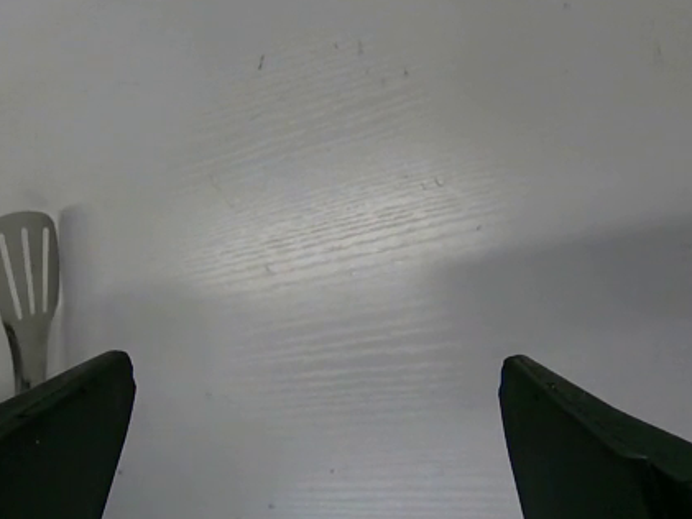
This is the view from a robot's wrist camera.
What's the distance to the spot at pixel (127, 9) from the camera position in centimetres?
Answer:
31.2
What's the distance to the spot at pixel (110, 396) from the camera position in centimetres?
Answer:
13.4
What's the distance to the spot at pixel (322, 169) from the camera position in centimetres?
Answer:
28.4
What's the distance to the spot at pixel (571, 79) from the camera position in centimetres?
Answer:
24.5
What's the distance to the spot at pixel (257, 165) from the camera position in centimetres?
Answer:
29.6
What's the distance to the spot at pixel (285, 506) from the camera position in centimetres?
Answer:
31.0
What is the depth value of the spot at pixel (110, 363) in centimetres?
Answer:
13.5
